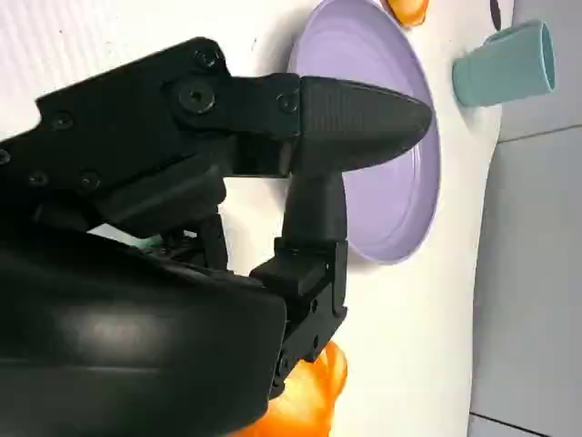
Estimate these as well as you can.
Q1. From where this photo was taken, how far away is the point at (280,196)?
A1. 22.8cm.

